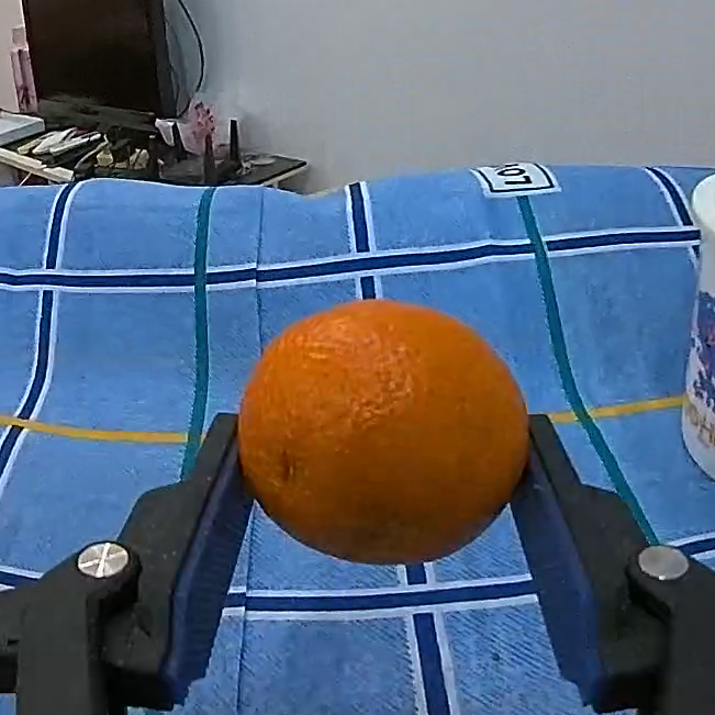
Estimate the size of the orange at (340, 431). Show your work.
True size ≈ 4.5 cm
Edges: (237, 431), (526, 431)
Size in pixels = 526 - 237 = 289 px
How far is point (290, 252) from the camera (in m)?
0.30
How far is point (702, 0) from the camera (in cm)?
95.9
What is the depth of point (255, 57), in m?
1.60
